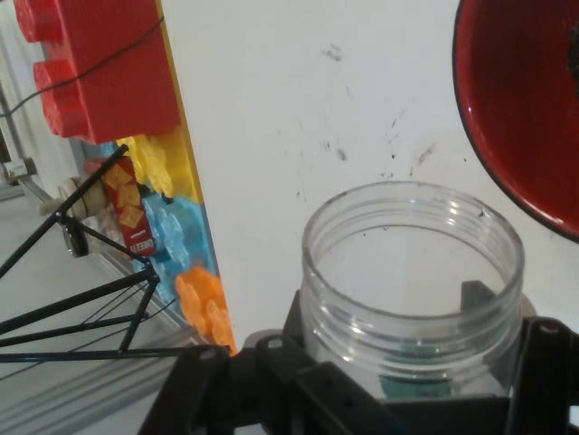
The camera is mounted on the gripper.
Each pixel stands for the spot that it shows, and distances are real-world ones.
distance from the point at (x=291, y=260) to the point at (x=565, y=194): 35.0 cm
estimated depth of the point at (x=218, y=310): 96.7 cm
farthest of the point at (x=275, y=51) and the point at (x=180, y=60): The point at (x=180, y=60)
